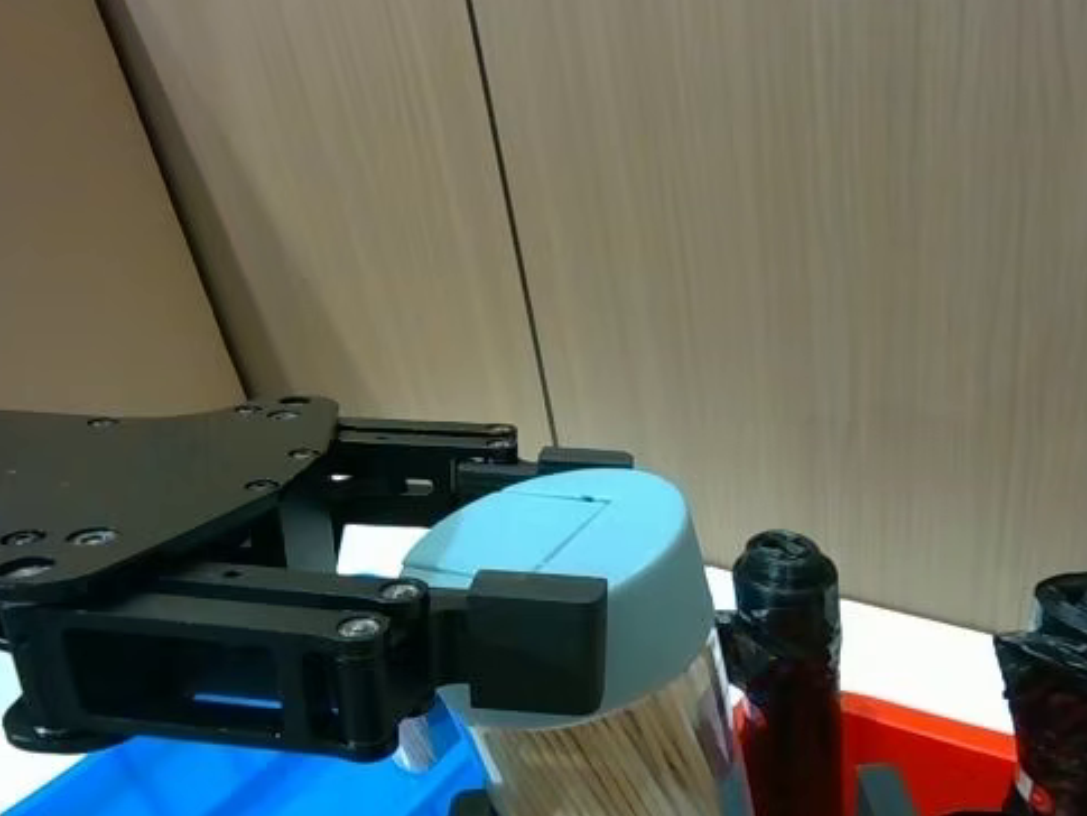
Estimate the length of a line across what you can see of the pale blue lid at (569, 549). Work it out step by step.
Physical span ≈ 4.8 cm
Edges: (491, 495), (703, 642)
Span in the image = sqrt((703 - 491)^2 + (642 - 495)^2) = 258 px
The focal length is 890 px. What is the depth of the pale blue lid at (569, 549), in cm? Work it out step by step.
Distance from the camera = focal length * physical span / span in the image = 890 * 4.8 / 258 = 16.6 cm
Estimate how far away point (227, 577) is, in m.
0.133
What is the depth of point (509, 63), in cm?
53.0
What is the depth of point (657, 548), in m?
0.150
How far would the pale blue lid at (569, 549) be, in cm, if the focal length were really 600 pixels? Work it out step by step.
Distance from the camera = focal length * physical span / span in the image = 600 * 4.8 / 258 = 11.2 cm
